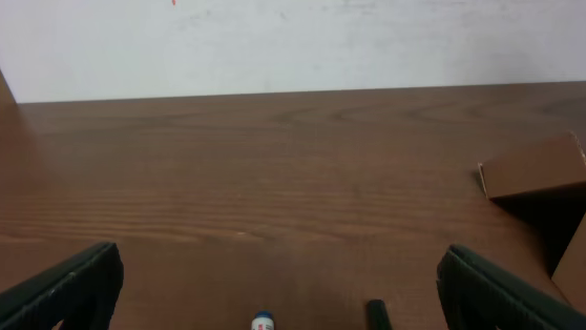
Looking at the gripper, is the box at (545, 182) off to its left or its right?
right
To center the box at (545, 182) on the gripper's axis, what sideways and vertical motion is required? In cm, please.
20.9 centimeters right, 7.2 centimeters down
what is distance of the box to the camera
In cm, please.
~26.2 centimeters
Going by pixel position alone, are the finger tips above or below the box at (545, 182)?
below
